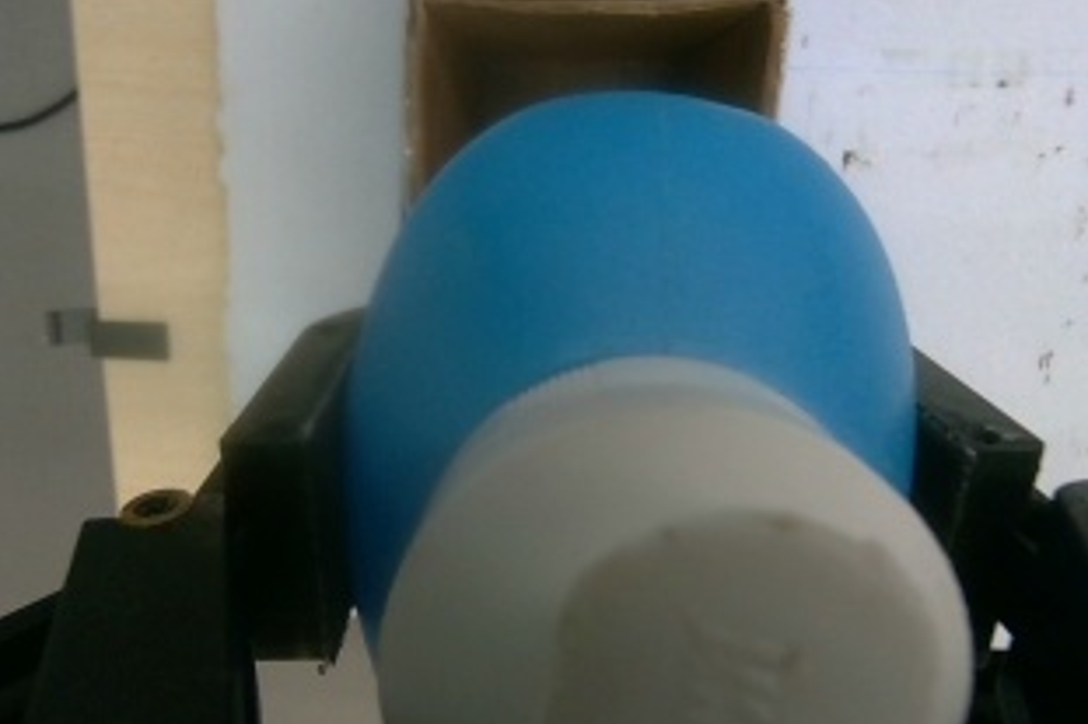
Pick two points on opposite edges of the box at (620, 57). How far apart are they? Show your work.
True span ≈ 9.8 cm
Opposite edges: (411, 57), (778, 57)
Apparent span = 778 − 411 = 367 px
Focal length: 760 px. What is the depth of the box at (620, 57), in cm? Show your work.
Depth = focal length × true span / apparent span = 760 × 9.8 / 367 = 20.3 cm
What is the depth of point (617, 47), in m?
0.274
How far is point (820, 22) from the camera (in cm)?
35.0
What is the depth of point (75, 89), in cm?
104.5
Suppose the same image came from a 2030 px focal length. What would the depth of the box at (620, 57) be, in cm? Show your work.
Depth = focal length × true span / apparent span = 2030 × 9.8 / 367 = 54.2 cm
